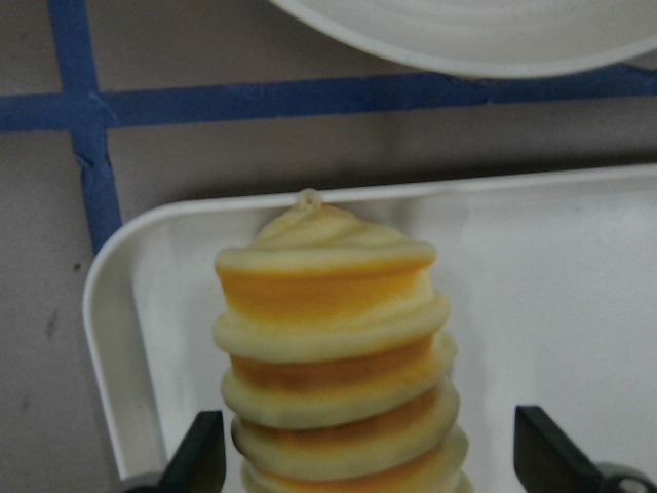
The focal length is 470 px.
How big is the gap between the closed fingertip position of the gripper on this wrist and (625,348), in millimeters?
92

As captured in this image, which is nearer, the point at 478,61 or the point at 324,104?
the point at 478,61

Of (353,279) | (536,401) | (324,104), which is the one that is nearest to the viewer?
(353,279)

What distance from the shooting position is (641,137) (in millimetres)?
144

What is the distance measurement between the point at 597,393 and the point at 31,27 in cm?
21.0

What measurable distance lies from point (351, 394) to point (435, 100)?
8.6 centimetres

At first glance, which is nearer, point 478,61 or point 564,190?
point 478,61

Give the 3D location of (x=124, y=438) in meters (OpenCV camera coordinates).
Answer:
(-0.067, 0.062, 0.150)

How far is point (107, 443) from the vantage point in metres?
0.163

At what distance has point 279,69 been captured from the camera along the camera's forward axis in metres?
0.134

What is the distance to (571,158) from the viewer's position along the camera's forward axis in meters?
0.145

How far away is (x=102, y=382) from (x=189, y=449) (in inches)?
1.55

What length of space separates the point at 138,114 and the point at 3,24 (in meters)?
0.041

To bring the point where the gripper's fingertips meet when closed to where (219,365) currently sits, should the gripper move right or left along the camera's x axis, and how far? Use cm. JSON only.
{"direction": "left", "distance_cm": 4.9}

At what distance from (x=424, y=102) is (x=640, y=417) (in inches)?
5.35

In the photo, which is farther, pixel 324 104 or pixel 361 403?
pixel 324 104

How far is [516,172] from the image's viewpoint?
0.145 metres

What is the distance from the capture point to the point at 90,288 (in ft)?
0.442

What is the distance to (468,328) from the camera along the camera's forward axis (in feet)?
0.513

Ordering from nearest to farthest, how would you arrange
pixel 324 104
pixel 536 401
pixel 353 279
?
pixel 353 279
pixel 324 104
pixel 536 401

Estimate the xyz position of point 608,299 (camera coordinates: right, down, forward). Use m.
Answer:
(0.090, 0.018, 0.156)

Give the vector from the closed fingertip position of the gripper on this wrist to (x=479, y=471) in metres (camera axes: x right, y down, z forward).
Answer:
(0.042, 0.023, 0.012)

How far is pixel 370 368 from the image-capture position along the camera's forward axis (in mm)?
112

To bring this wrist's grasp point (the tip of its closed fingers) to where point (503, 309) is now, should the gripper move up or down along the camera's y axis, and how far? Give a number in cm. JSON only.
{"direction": "up", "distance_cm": 3.8}

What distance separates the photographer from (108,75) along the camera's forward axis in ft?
0.434

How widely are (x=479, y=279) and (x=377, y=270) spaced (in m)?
0.055

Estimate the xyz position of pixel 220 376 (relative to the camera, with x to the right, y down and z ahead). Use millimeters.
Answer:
(-38, 44, 156)
